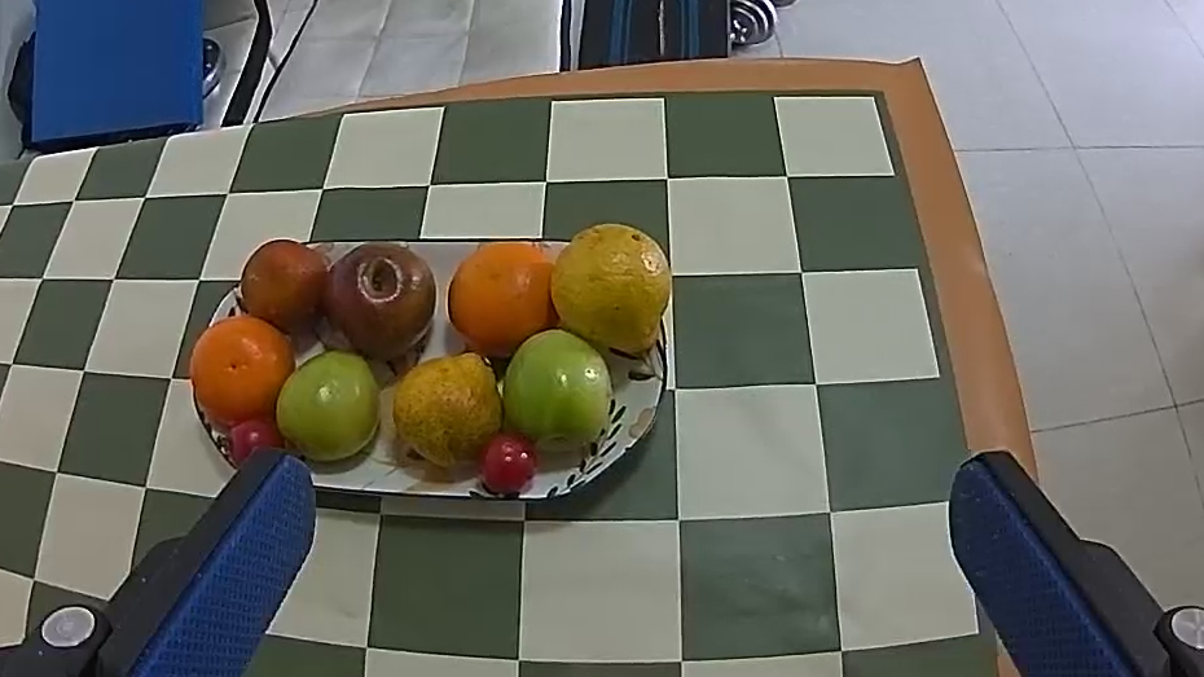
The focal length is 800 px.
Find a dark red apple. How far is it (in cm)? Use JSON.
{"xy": [378, 289], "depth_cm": 41.0}
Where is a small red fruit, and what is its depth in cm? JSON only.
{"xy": [508, 458], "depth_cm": 36.7}
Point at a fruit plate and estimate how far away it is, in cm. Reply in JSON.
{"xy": [386, 470], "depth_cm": 39.6}
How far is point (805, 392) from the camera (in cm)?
43.0
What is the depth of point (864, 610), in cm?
35.7
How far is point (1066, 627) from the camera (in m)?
0.074
